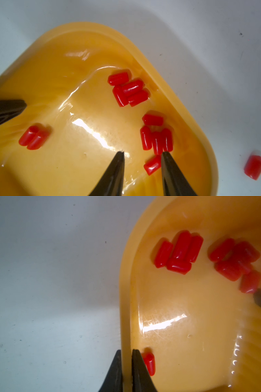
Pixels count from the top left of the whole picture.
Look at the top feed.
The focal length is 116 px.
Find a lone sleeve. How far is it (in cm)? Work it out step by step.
Location: (254, 167)
Edges: (248, 176), (259, 155)
Size in the image = sqrt((259 - 248)^2 + (176 - 155)^2) = 24 px
True size: about 2.6 cm
Distance from the camera = focal length * true size / size in the image = 116 * 2.6 / 24 = 12.6 cm
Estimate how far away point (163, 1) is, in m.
0.14
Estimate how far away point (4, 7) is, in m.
0.15
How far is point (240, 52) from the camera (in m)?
0.14
